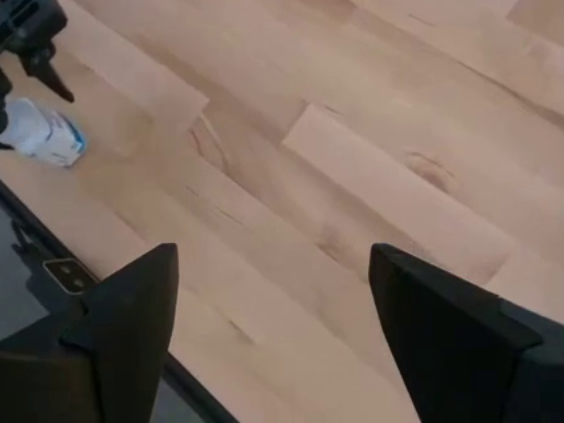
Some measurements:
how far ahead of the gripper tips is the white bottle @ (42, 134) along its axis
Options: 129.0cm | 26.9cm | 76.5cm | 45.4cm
26.9cm
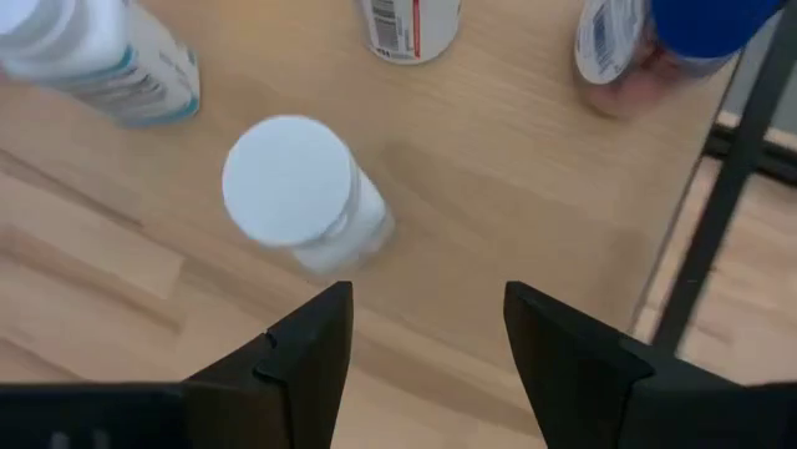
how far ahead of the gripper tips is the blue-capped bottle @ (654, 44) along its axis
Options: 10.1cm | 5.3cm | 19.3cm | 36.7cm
5.3cm
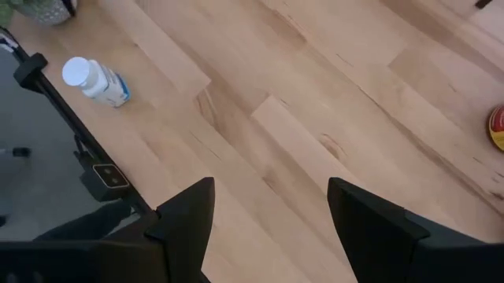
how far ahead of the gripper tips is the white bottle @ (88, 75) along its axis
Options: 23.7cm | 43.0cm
23.7cm
